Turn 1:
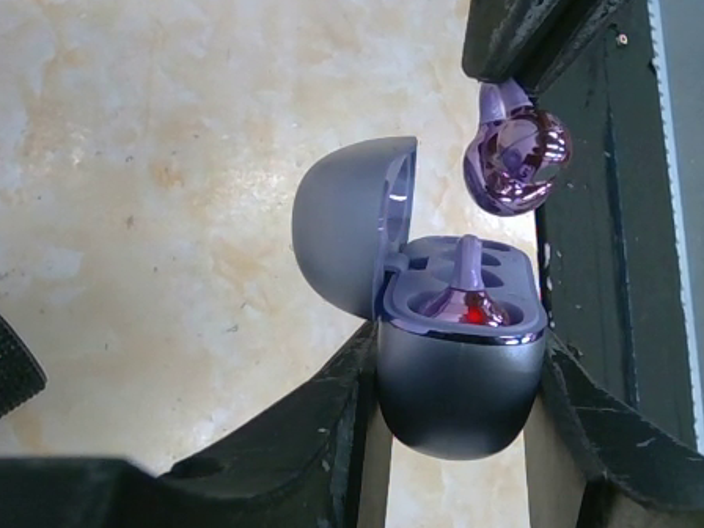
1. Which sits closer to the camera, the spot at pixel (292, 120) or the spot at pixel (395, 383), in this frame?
The spot at pixel (395, 383), by the look of it.
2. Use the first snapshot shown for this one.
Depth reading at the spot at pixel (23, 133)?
0.287 metres, roughly.
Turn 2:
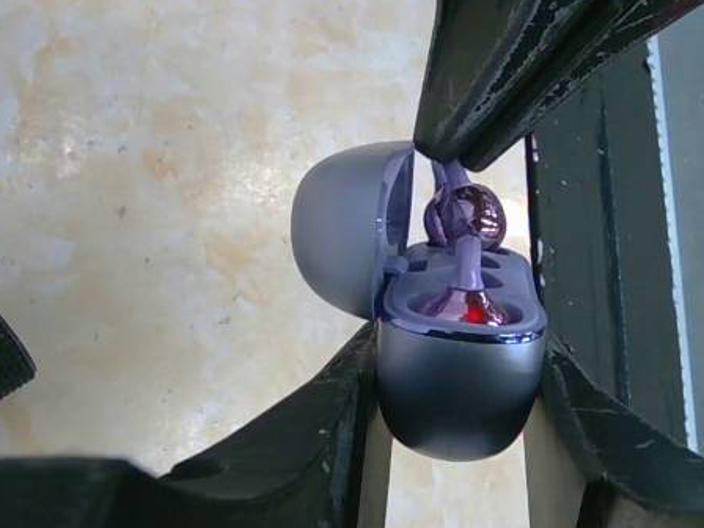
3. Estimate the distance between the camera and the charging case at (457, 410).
0.102 metres.
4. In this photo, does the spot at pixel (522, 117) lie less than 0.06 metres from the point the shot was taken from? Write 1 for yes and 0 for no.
0
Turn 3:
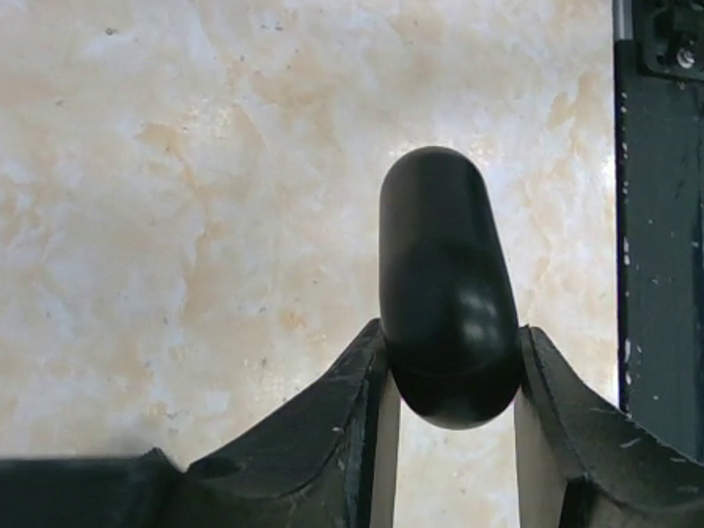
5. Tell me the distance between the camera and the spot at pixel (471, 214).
It's about 0.129 metres away.
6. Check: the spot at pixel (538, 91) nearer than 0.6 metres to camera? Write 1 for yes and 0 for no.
1
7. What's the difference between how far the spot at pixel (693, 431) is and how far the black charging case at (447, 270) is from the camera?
My estimate is 0.309 metres.
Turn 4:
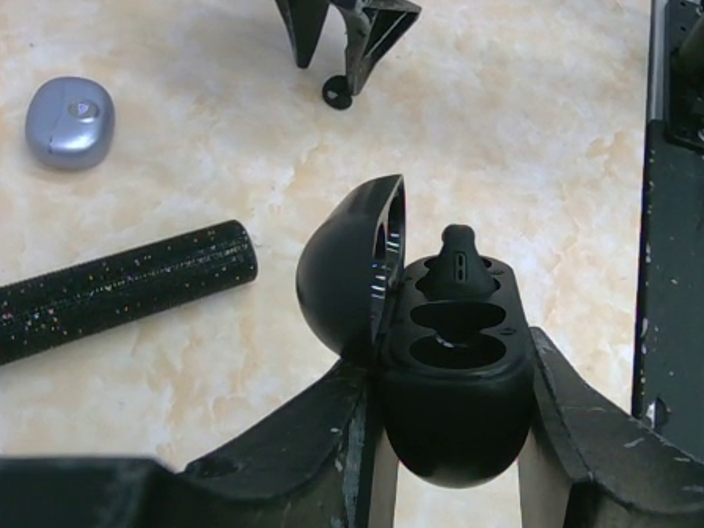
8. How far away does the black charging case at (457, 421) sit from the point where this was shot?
The black charging case at (457, 421) sits about 0.101 metres away.
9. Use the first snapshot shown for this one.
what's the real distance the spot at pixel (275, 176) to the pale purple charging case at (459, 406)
Close to 0.241 metres.
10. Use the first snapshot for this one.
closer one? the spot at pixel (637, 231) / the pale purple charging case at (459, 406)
Pretty sure it's the pale purple charging case at (459, 406).
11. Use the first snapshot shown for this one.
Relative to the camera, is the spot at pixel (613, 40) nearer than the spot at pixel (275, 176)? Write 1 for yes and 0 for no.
0
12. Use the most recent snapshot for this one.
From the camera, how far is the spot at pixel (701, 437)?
Somewhere near 0.424 metres.
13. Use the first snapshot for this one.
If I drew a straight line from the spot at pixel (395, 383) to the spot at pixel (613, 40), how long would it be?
Approximately 0.424 metres.
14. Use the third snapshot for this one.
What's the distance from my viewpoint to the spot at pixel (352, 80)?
Around 0.388 metres.
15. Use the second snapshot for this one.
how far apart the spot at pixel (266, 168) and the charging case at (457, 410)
Roughly 0.242 metres in a straight line.
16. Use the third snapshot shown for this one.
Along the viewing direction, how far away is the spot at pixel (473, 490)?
0.385 metres from the camera.
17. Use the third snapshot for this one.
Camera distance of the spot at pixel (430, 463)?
0.380 metres or so.
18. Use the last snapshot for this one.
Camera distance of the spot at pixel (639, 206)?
Around 0.516 metres.
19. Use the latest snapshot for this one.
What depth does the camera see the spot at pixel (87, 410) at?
I'd estimate 0.386 metres.
